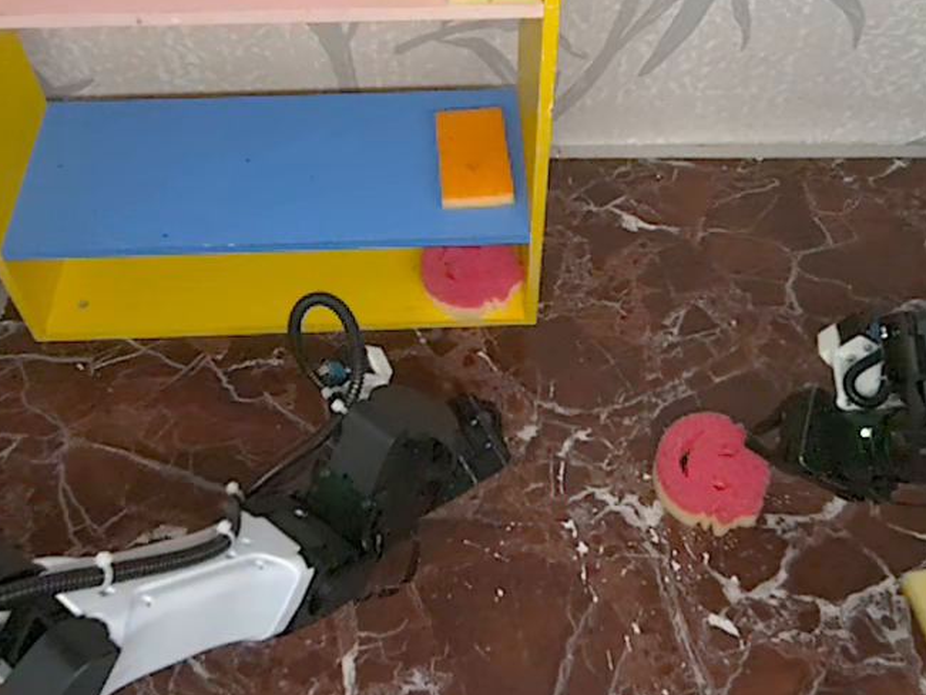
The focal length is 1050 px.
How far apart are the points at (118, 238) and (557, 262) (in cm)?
45.3
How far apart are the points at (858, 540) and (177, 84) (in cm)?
86.3
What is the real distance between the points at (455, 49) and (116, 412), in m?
0.525
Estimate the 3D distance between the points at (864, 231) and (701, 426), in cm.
35.2
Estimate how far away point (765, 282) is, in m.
1.126
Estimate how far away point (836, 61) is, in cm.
119.6
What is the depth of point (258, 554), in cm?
60.7
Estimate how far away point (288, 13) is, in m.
0.769
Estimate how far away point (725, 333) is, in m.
1.084
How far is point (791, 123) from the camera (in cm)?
125.9
